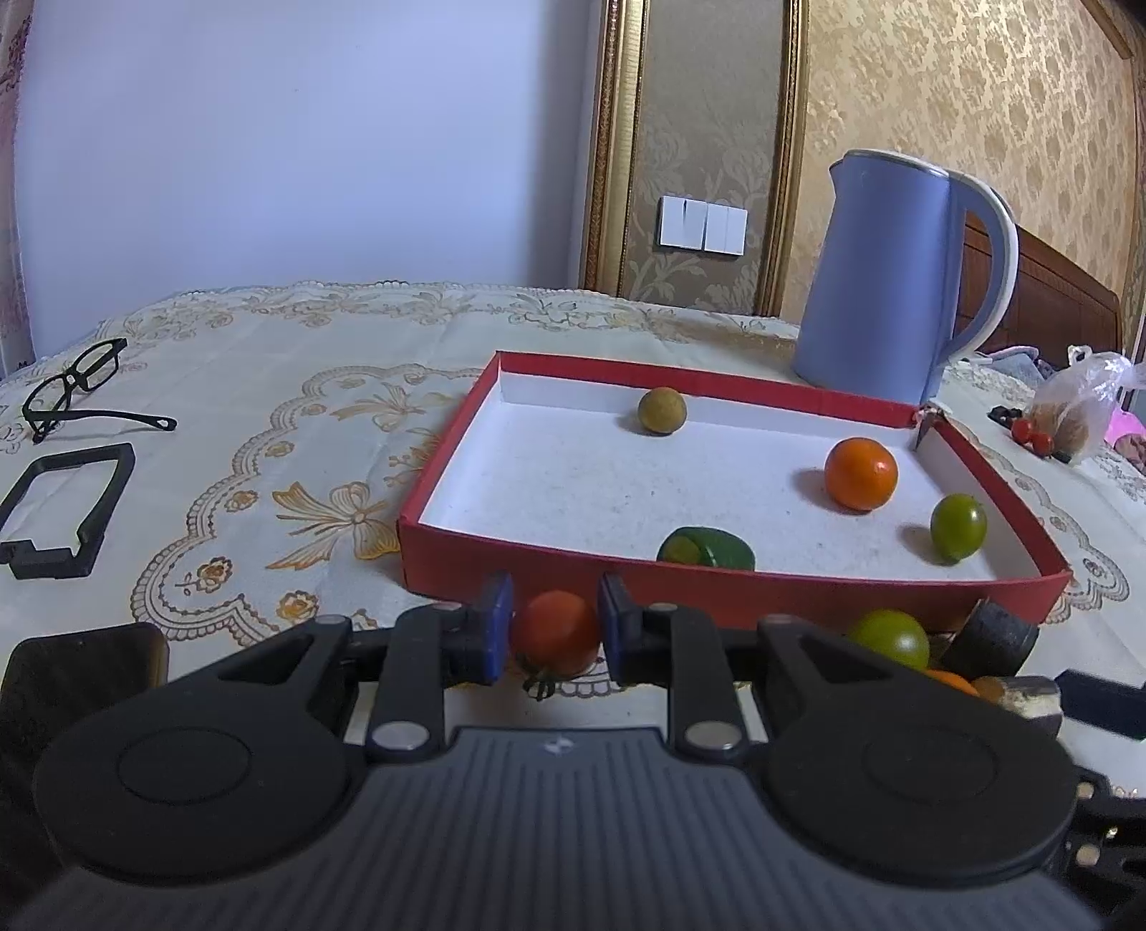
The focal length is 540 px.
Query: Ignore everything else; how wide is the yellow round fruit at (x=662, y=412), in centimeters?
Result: That'd be about 3 cm.
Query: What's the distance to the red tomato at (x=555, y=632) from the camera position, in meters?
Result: 0.12 m from the camera.
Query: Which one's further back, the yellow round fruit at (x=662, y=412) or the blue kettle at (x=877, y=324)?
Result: That's the blue kettle.
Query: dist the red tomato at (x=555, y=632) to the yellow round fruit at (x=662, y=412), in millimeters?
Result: Roughly 208 mm.
